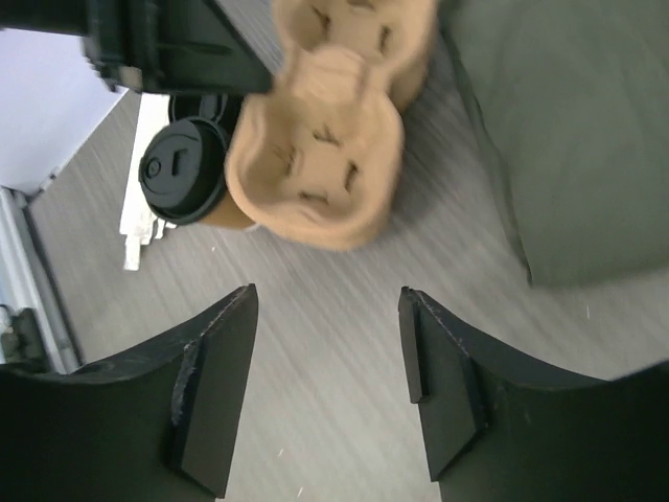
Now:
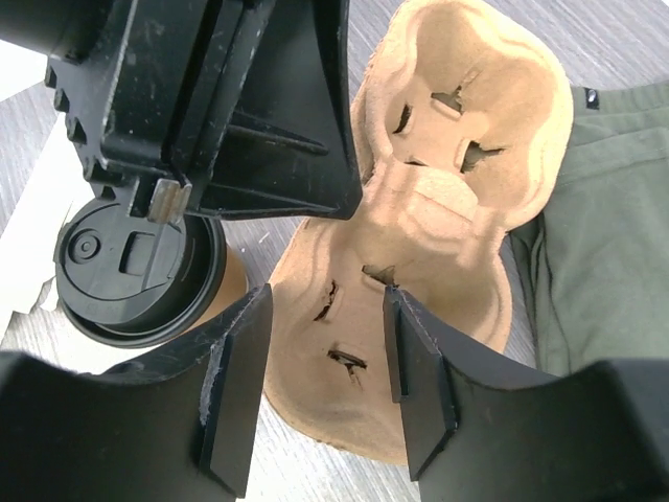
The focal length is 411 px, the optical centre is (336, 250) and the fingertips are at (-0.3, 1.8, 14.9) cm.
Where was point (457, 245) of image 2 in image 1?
[351, 94]
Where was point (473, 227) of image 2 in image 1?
[361, 79]
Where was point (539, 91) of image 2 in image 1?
out of view
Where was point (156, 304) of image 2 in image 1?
[192, 187]
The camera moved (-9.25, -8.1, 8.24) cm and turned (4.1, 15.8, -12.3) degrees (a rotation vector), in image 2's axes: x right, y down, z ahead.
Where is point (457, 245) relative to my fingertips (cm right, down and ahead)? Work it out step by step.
Match in image 1: (351, 94)
Lens distortion: small
With the camera's turn undone = (351, 94) rotated by (-4.1, -15.8, 12.3) degrees = (268, 119)
Disparity in x = 268 − 457 = -189 px
Pixels from centre = 268 − 336 = -68 px
Depth = (focal length × move right − pixels from centre × move ahead) / disparity = (411 × (-9.25) − (-68) × 8.24) / (-189) = (-3801.75 − (-560.32)) / (-189) = -3241.43 / (-189) = 17.2 cm
Right of the camera = (x − centre x) × depth / focal length = (457 − 336) × 17.2 / 411 = 5.1 cm
Down from the camera = (y − centre y) × depth / focal length = (245 − 250) × 17.2 / 411 = -0.2 cm
From the fingertips = (right, down, depth) − fingertips = (5.1, -0.2, 17.2) − (-0.3, 1.8, 14.9) = (5.4, -2.0, 2.3) cm
Between the fingers? no
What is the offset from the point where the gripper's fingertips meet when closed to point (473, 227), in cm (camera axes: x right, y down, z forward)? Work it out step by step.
Match in image 1: (361, 79)
Lens distortion: small
With the camera's turn undone = (361, 79) rotated by (-4.1, -15.8, 12.3) degrees = (281, 108)
Disparity in x = 281 − 473 = -192 px
Pixels from centre = 281 − 336 = -55 px
Depth = (focal length × move right − pixels from centre × move ahead) / disparity = (411 × (-9.25) − (-55) × 8.24) / (-192) = (-3801.75 − (-453.2)) / (-192) = -3348.55 / (-192) = 17.4 cm
Right of the camera = (x − centre x) × depth / focal length = (473 − 336) × 17.4 / 411 = 5.8 cm
Down from the camera = (y − centre y) × depth / focal length = (227 − 250) × 17.4 / 411 = -1.0 cm
From the fingertips = (right, down, depth) − fingertips = (5.8, -1.0, 17.4) − (-0.3, 1.8, 14.9) = (6.1, -2.8, 2.5) cm
Between the fingers? no
